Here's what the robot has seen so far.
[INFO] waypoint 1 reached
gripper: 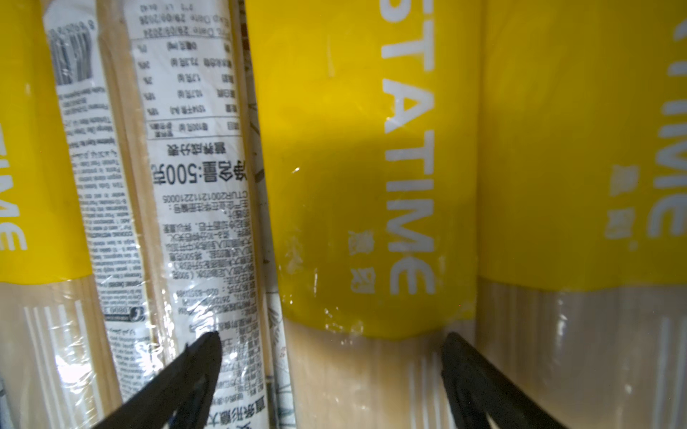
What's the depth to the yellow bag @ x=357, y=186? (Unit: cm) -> 8.6 cm
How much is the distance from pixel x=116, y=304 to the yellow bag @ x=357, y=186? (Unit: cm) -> 12.5 cm
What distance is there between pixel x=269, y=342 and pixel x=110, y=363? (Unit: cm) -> 8.5 cm
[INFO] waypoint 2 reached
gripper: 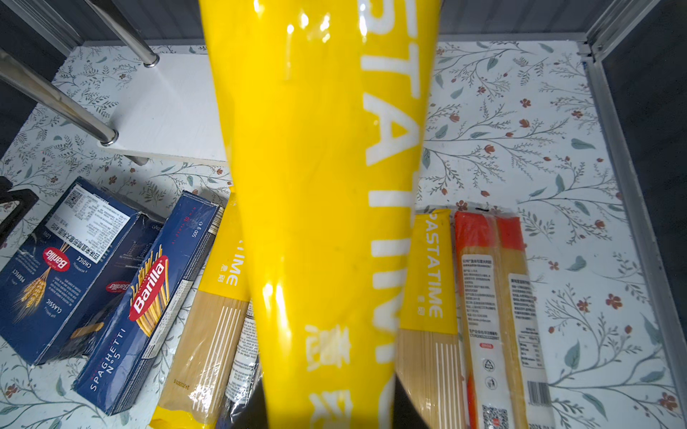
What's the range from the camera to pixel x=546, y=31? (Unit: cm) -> 46.7 cm
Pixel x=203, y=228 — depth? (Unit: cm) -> 35.3 cm
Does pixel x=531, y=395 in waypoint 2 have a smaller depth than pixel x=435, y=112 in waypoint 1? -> No
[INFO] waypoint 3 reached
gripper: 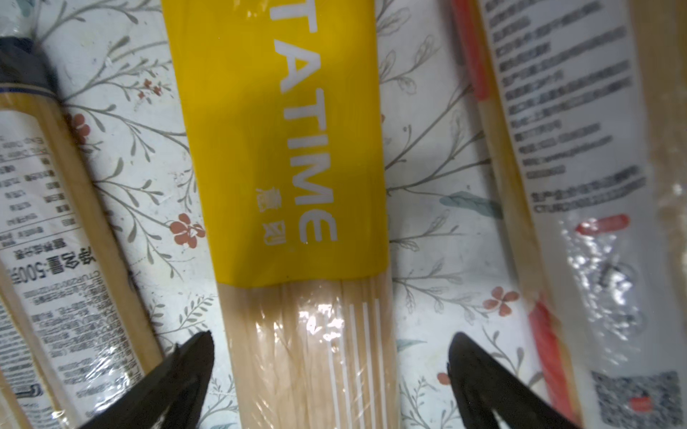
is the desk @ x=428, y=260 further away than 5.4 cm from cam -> Yes
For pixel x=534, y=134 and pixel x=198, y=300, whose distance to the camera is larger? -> Pixel x=198, y=300
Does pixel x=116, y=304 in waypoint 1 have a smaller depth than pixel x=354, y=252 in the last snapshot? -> No
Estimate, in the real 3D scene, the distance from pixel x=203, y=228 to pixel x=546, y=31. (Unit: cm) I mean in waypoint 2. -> 71.0 cm
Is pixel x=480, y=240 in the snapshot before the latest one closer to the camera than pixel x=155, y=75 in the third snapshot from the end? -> No
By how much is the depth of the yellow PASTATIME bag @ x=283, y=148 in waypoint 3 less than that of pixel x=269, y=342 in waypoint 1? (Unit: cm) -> 4.3 cm
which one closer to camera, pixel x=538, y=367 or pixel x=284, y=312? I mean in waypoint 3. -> Pixel x=284, y=312
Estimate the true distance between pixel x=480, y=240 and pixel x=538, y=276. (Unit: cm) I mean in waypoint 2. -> 9.1 cm
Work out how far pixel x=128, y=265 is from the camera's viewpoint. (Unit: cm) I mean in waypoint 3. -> 13.8 cm
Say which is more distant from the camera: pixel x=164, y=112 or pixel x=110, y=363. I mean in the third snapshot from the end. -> Pixel x=110, y=363
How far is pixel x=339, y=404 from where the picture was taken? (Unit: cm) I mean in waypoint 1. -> 10.6 cm
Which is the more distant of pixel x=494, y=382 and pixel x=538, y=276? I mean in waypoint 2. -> Pixel x=538, y=276
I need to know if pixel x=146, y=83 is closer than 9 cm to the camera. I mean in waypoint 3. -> No
